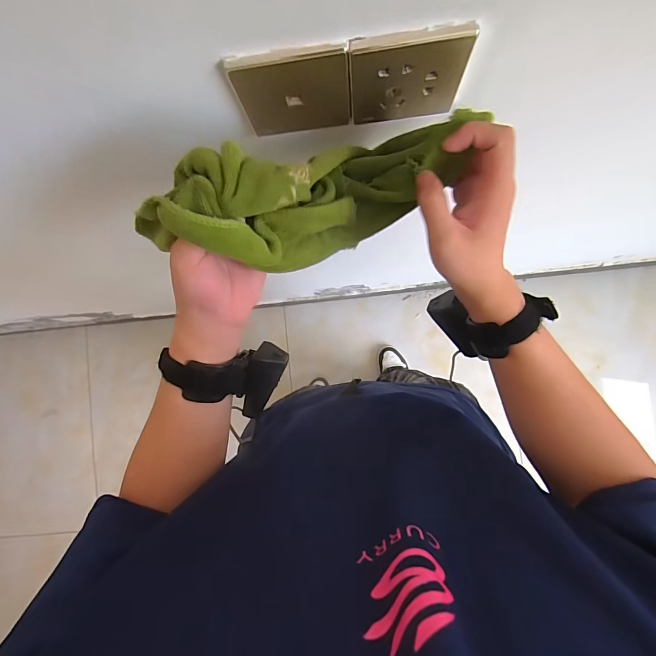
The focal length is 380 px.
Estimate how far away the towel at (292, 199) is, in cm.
28.0
